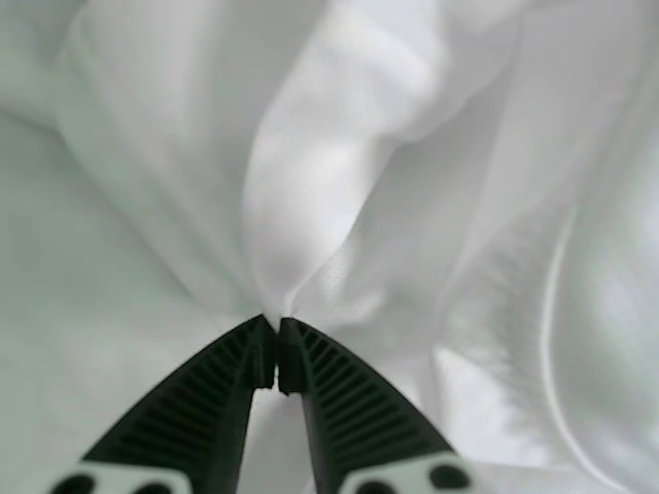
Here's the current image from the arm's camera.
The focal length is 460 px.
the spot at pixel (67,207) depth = 142 millimetres
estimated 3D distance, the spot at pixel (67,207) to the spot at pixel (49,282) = 24 millimetres
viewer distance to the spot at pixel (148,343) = 149 millimetres
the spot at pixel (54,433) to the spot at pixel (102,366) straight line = 31 millimetres
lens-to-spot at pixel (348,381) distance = 106 millimetres
